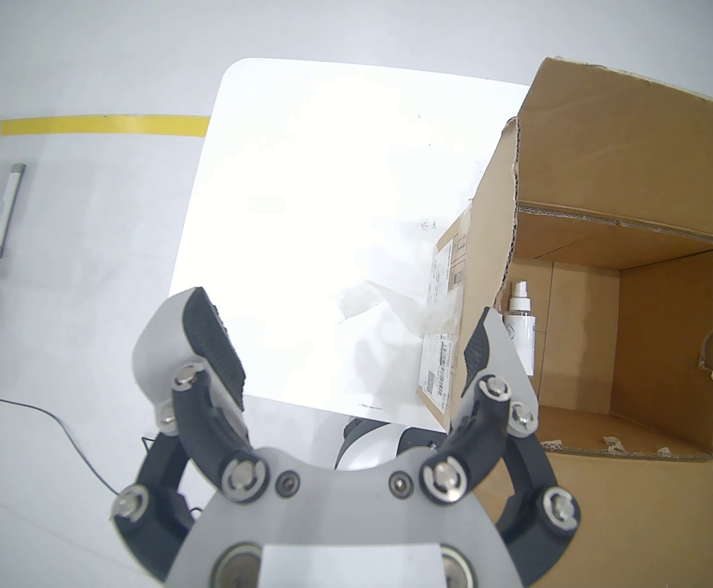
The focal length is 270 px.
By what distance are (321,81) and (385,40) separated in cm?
100.2

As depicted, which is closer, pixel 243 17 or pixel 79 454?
pixel 79 454

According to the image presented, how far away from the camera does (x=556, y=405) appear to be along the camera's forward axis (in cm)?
38.2

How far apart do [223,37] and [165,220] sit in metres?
0.93

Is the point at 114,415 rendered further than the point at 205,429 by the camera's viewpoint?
Yes

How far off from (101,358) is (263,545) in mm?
1457

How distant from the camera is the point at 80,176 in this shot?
45.21 inches

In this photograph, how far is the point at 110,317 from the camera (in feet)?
3.54

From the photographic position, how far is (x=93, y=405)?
1044 millimetres

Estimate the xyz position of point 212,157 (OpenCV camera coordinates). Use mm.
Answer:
(-237, -240, 454)

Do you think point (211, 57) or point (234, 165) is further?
point (211, 57)

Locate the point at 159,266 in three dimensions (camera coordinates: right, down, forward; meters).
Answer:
(-0.796, -0.119, 1.093)

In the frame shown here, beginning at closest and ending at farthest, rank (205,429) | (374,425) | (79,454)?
(205,429) < (374,425) < (79,454)

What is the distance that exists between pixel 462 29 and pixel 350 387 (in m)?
1.55

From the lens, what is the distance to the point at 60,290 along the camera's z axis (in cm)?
109.9

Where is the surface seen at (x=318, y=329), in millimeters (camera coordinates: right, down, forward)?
(-45, 54, 420)

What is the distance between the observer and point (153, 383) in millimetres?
76

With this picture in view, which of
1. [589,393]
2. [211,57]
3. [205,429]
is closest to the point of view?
[205,429]

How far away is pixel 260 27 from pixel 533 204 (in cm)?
158.7

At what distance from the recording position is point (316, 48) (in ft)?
3.69

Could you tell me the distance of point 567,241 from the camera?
0.32m

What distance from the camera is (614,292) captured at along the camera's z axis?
389mm

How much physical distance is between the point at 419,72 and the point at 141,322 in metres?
1.27
